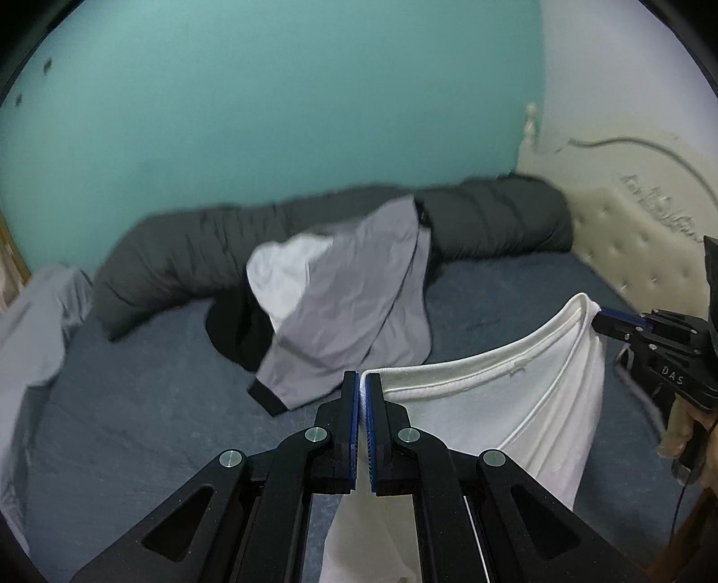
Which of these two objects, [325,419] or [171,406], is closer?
[325,419]

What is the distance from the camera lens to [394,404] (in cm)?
9.9

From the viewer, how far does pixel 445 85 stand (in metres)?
0.79

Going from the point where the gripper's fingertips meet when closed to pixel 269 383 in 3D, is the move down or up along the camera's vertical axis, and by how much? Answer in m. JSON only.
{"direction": "down", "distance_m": 0.115}

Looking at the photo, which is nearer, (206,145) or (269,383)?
(269,383)

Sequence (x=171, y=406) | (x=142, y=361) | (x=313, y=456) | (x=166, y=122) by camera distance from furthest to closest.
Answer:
(x=166, y=122)
(x=142, y=361)
(x=171, y=406)
(x=313, y=456)

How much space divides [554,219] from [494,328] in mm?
529

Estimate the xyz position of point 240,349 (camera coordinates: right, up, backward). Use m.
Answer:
(-0.267, -0.100, -0.578)

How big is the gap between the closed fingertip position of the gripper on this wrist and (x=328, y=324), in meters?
0.39

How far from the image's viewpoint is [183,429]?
0.44 m

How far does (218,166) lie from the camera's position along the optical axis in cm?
82.9

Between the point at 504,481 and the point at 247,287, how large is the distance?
2.216 ft

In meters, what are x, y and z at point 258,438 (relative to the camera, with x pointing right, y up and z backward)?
(-0.187, -0.245, -0.446)

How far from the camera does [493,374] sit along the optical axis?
0.448ft

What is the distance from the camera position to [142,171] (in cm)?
73.2

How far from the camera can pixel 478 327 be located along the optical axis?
0.66 meters

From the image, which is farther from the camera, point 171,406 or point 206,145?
point 206,145

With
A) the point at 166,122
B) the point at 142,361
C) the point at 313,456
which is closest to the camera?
the point at 313,456

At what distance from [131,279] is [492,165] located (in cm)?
143.7

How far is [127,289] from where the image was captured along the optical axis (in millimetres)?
583

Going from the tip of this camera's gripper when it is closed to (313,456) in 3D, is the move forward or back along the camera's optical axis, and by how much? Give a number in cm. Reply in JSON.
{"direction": "back", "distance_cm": 5.9}

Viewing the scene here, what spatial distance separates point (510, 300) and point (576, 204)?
0.62 metres

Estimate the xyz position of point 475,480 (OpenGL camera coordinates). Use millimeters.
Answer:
(32, -49, -61)

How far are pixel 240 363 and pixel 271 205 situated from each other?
0.53 meters

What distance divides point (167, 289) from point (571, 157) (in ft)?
5.15

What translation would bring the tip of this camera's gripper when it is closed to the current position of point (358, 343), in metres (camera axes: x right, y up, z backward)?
(-0.003, -0.039, -0.396)

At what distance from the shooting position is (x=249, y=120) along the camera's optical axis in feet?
2.49
